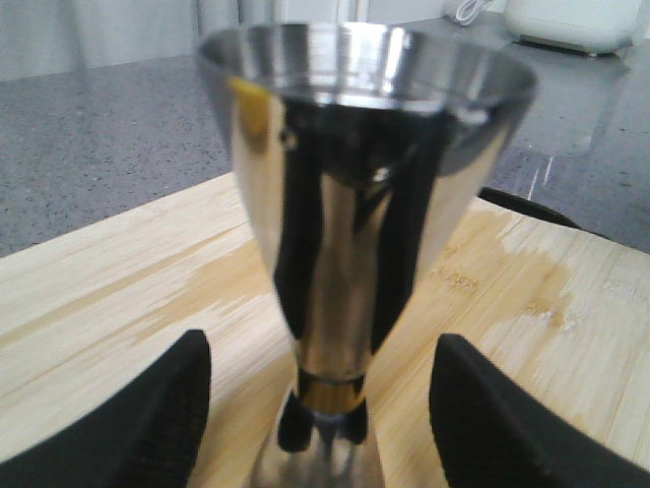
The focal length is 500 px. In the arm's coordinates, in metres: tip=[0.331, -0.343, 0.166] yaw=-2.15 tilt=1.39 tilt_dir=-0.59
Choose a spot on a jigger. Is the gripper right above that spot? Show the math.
Jigger: at (364, 131)
Spot straight below the gripper: (306, 486)
Error right in the image ≈ -0.002 m
Error up in the image ≈ -0.030 m, ignoring height (the point only appears above the landing spot because of the viewpoint)
Image right, in the arm's axes = (cos(yaw), sin(yaw)) = (cos(-2.15), sin(-2.15)) = (-0.547, -0.837)
Image up, in the arm's axes = (-sin(yaw), cos(yaw)) = (0.837, -0.547)
Move = error right * image right + error up * image up = -0.002 * (-0.547, -0.837) + (-0.030) * (0.837, -0.547) = (-0.024, 0.018) m
New position = tip + move = (0.331, -0.343) + (-0.024, 0.018) = (0.307, -0.325) m
Length of the move = sqrt((-0.024)^2 + 0.018^2) = 0.030 m
Lined up (within 0.02 m)? 0.030 >= 0.02, so no
